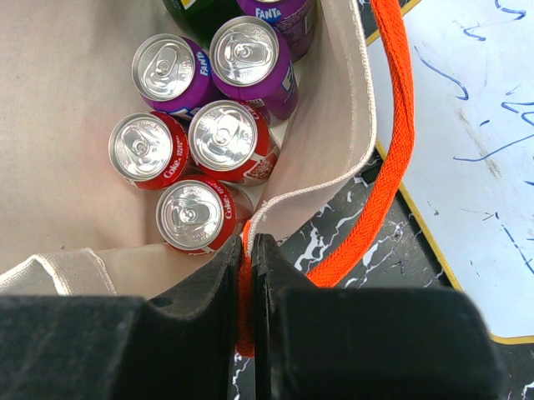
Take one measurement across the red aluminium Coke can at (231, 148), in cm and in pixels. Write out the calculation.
Physical span ≈ 6.1 cm
Edges: (225, 180), (242, 101)
Span in pixels = √((242 - 225)² + (180 - 101)²) = 81 px
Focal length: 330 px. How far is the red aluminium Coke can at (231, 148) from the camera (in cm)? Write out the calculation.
Depth = focal length × physical span / span in pixels = 330 × 6.1 / 81 = 24.9 cm
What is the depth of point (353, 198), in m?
0.345
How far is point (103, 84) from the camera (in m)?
0.286
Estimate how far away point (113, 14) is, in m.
0.268
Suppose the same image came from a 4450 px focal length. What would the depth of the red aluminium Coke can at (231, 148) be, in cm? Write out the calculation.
Depth = focal length × physical span / span in pixels = 4450 × 6.1 / 81 = 335.1 cm
